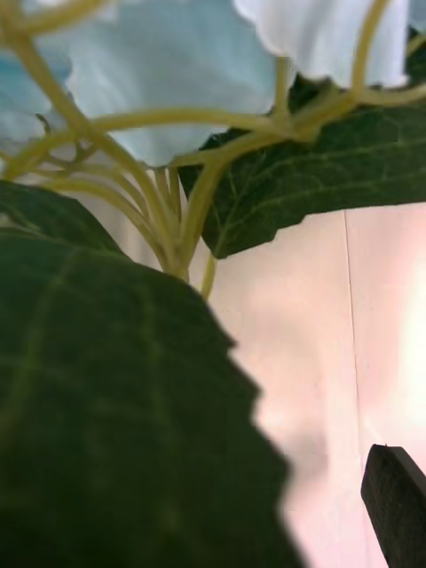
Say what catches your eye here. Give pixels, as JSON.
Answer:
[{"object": "stem fork", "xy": [183, 240]}]

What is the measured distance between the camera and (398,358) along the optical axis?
0.391ft

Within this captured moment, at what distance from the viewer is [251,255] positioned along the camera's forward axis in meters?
0.104

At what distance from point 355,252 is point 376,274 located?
0.011 m

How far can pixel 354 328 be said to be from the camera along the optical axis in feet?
0.375

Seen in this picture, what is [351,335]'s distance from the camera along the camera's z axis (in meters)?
0.115

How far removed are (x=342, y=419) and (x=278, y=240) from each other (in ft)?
0.216

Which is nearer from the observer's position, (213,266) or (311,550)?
(213,266)

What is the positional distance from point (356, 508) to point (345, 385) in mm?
49

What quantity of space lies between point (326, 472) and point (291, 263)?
0.248 feet

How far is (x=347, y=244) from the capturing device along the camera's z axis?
0.109 meters

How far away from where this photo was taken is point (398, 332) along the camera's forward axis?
118 mm

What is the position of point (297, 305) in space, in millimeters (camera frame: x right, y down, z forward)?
(27, 7, 110)

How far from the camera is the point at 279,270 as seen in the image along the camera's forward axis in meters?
0.107

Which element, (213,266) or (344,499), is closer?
(213,266)

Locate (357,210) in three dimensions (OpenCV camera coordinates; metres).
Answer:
(0.046, -0.023, 0.108)

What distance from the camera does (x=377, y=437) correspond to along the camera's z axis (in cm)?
12.3
